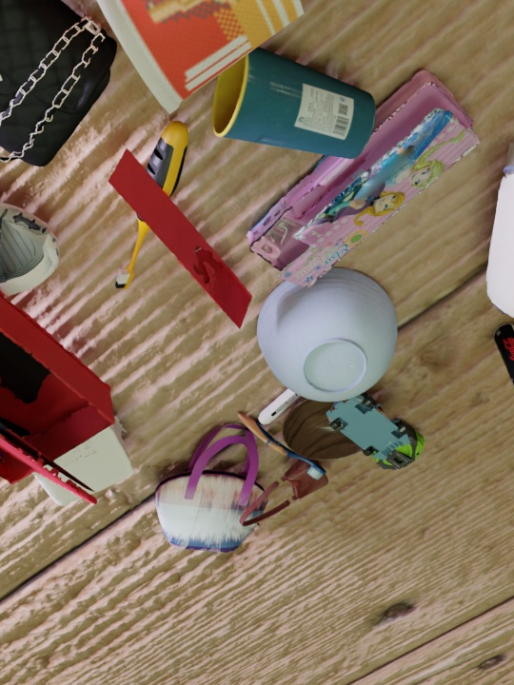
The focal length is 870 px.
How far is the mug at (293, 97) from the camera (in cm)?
72.4
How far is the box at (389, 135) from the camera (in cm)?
79.7
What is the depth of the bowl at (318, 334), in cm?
89.9
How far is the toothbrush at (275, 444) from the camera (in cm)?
103.5
